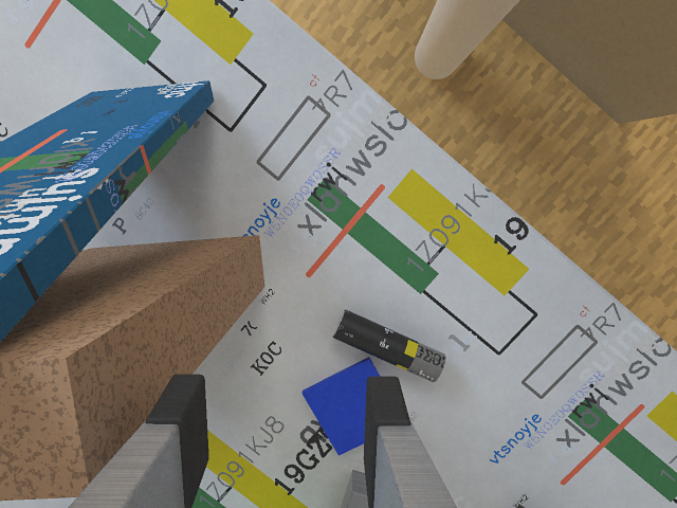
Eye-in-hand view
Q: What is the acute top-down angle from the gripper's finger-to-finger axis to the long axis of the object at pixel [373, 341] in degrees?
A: 23
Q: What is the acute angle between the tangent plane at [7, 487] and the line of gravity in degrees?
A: 90
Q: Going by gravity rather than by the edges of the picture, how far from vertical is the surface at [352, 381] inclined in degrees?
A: 90
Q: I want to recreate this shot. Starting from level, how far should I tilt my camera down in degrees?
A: 80
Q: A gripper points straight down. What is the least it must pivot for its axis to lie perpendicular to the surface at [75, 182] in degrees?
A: 68
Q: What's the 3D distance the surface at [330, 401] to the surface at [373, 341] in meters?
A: 0.05
